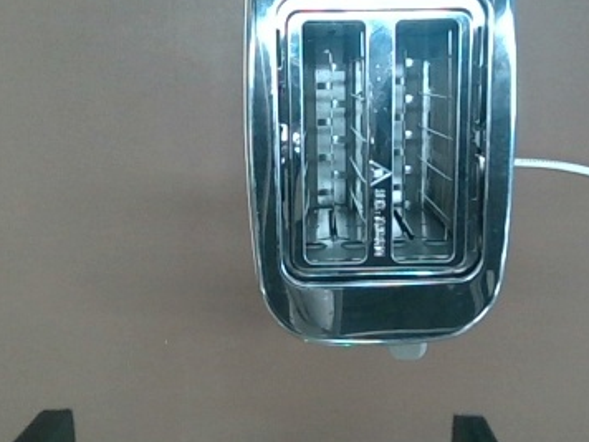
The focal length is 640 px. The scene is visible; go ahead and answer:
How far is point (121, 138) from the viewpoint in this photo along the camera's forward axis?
54.8 centimetres

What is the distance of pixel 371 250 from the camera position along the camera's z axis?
1.260 ft

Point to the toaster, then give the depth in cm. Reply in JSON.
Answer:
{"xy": [374, 124], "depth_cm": 36.8}

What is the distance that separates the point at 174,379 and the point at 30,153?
239mm

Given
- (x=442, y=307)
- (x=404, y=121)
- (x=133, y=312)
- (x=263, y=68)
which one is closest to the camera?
(x=263, y=68)

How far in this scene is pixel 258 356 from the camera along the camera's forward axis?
59.0 centimetres

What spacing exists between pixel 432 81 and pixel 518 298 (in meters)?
0.245

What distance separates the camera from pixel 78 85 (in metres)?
0.540

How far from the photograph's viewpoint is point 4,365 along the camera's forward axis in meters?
0.596

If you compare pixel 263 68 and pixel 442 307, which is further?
pixel 442 307

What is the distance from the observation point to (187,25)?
0.527 metres

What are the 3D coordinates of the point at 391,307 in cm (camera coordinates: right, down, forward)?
(5.8, 5.1, 38.4)

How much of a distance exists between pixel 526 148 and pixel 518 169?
0.065 feet

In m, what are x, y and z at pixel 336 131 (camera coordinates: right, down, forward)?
(0.029, -0.061, 0.435)

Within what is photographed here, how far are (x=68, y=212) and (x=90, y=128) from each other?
7.7 centimetres

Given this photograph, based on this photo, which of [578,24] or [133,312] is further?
[133,312]

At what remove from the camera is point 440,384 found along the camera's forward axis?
59.3cm

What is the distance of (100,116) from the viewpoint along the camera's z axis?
545 millimetres
